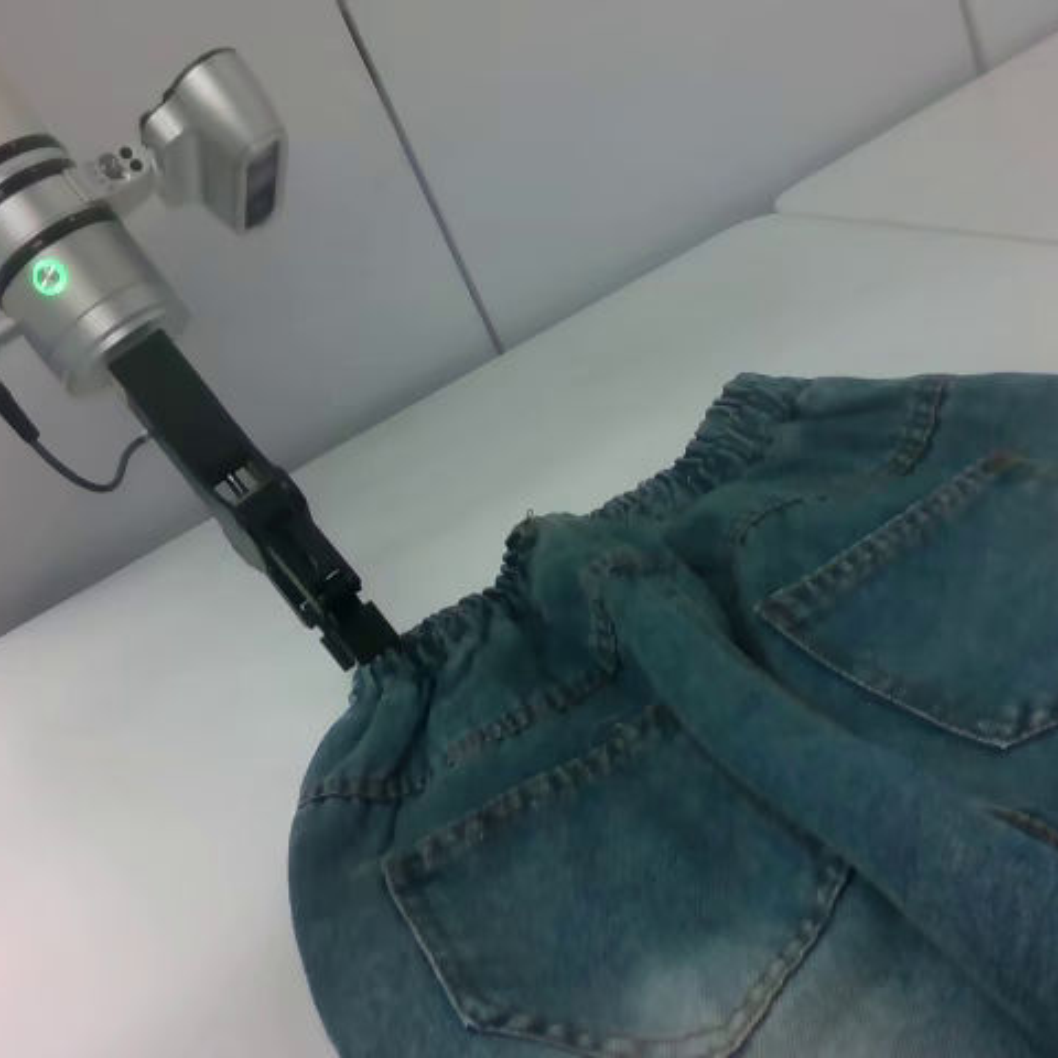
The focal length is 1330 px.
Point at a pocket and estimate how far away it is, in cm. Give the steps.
Pixel: (624, 909)
Endpoints: (459, 1012), (782, 828)
Size in pixels = √((782 - 459)² + (1012 - 828)²) = 372 px
True size ≈ 10.0 cm
Depth = focal length · true size / size in pixels = 1330 · 10.0 / 372 = 35.8 cm
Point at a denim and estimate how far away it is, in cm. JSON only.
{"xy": [801, 750], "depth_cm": 34.6}
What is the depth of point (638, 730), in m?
0.429
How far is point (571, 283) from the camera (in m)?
0.859
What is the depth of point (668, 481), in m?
0.551
